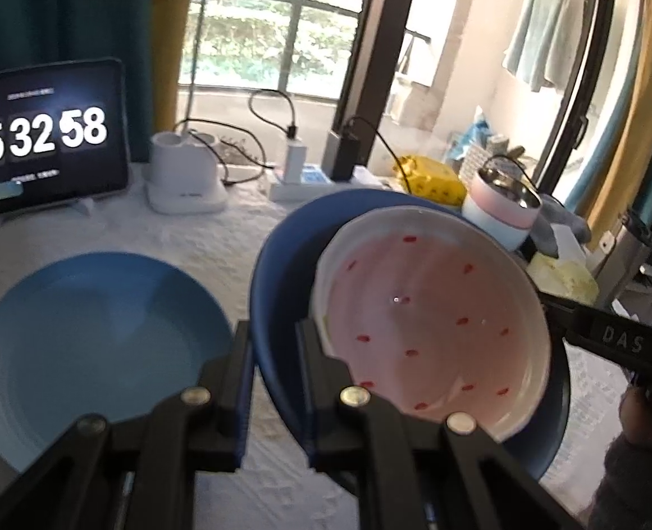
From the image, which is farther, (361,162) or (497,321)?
(361,162)

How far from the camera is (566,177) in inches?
56.27

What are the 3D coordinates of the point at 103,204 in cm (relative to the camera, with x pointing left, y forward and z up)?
(26.6, 34.8, 7.2)

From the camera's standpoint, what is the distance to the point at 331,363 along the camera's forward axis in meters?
0.097

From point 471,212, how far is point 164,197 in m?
0.430

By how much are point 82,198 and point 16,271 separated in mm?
130

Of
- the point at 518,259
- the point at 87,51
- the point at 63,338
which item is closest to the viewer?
the point at 63,338

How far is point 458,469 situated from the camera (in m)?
0.059

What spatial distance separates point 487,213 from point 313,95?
187.3 centimetres

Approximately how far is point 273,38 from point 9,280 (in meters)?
1.952

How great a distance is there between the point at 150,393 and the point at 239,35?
6.487 feet

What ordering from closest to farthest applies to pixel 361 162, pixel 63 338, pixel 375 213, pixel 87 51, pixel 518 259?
1. pixel 375 213
2. pixel 63 338
3. pixel 87 51
4. pixel 518 259
5. pixel 361 162

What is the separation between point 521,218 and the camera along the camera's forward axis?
1.427 ft

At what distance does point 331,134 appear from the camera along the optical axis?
0.478 m

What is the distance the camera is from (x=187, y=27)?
331mm

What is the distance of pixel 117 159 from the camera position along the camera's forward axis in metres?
0.347

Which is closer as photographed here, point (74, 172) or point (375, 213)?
point (375, 213)

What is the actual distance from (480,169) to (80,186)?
0.561 m

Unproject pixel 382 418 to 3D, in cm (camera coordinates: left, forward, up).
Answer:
(-1.4, 7.4, -3.5)

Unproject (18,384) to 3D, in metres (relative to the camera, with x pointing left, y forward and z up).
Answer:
(0.205, 0.154, -0.089)

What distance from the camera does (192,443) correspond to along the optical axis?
2.60 inches

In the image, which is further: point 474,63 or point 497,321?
point 474,63

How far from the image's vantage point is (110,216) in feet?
1.109
